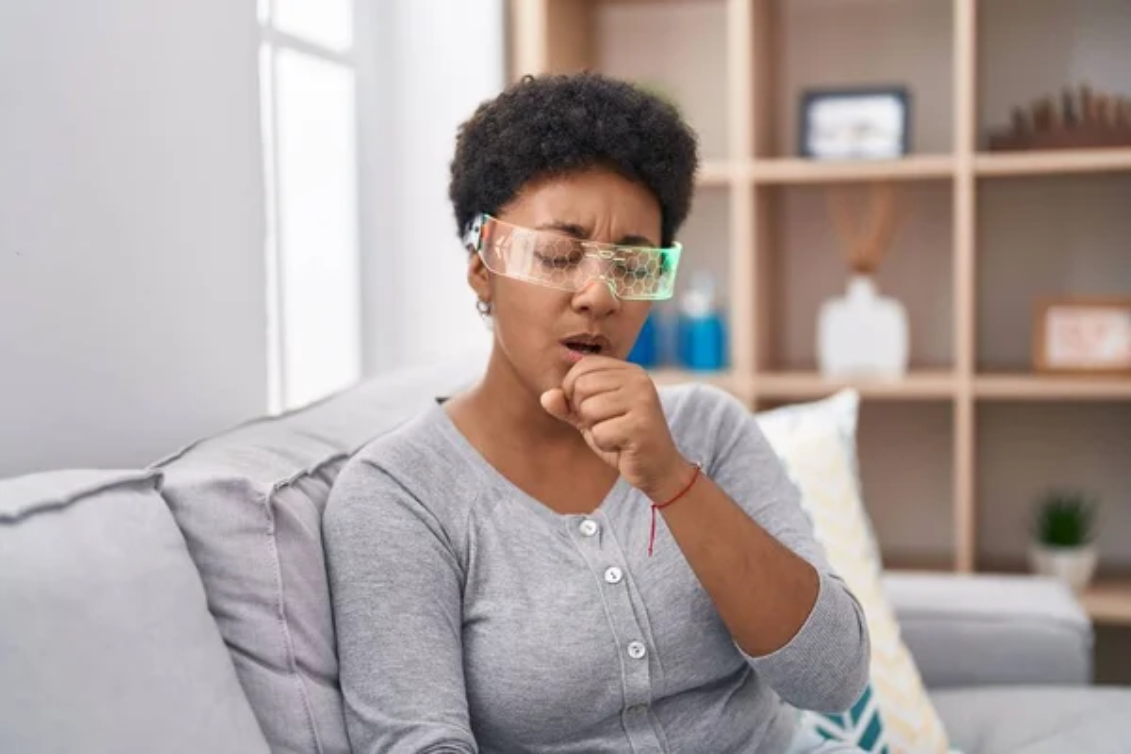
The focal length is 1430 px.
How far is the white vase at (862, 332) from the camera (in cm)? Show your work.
Edges: (862, 273), (862, 377)
True size ≈ 23.6 cm
Size in pixels = 377 - 273 = 104 px
Depth = focal length * true size / size in pixels = 1430 * 23.6 / 104 = 324.5 cm
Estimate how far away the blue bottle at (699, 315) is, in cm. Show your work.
Edges: (702, 271), (701, 372)
True size ≈ 23.7 cm
Size in pixels = sqrt((702 - 701)^2 + (372 - 271)^2) = 101 px
Depth = focal length * true size / size in pixels = 1430 * 23.7 / 101 = 335.6 cm
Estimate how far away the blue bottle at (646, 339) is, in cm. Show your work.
Edges: (656, 309), (632, 362)
True size ≈ 14.0 cm
Size in pixels = sqrt((656 - 632)^2 + (362 - 309)^2) = 58 px
Depth = focal length * true size / size in pixels = 1430 * 14.0 / 58 = 345.2 cm
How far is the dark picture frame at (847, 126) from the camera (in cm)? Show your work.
Edges: (797, 122), (910, 122)
True size ≈ 25.5 cm
Size in pixels = 910 - 797 = 113 px
Depth = focal length * true size / size in pixels = 1430 * 25.5 / 113 = 322.7 cm
